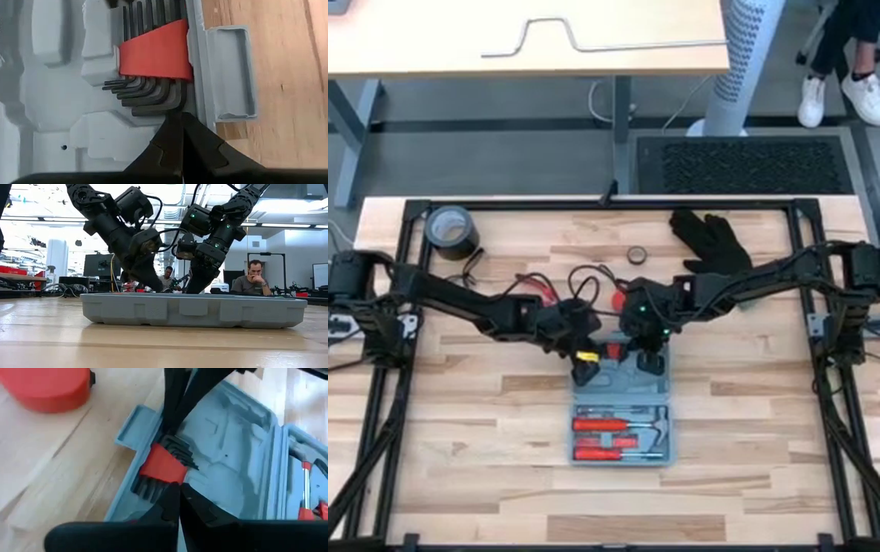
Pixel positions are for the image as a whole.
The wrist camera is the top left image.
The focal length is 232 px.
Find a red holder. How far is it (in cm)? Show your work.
Position in the image: (150, 49)
Edge pixels: (119, 50), (187, 50)
Span in pixels = 187 - 119 = 68 px
True span ≈ 3.2 cm
Distance from the camera = focal length × true span / span in pixels = 232 × 3.2 / 68 = 10.9 cm
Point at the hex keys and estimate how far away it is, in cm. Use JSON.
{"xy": [140, 9], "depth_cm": 11.5}
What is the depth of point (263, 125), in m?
0.109
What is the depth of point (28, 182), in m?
0.035
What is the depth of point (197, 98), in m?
0.098
